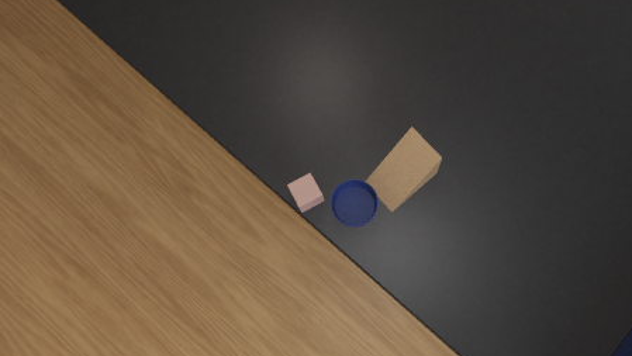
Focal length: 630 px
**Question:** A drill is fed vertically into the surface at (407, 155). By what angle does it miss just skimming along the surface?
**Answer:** About 50 deg

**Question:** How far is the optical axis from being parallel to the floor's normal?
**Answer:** About 16 deg

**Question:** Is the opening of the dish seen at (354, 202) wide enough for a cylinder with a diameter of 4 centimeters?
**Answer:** Yep

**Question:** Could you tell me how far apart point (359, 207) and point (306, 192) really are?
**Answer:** About 10 centimeters

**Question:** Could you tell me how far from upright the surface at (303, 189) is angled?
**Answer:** About 90 deg

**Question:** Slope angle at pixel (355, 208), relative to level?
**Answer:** About 0 deg

